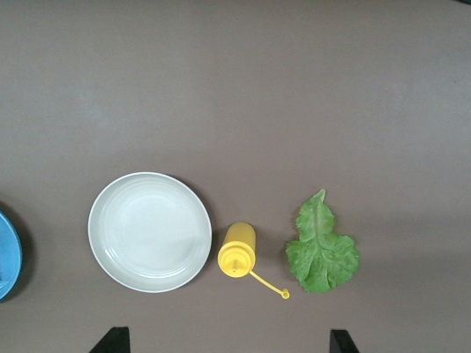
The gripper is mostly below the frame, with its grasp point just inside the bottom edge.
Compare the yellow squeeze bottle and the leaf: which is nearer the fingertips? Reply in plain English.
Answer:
The yellow squeeze bottle is the closer one.
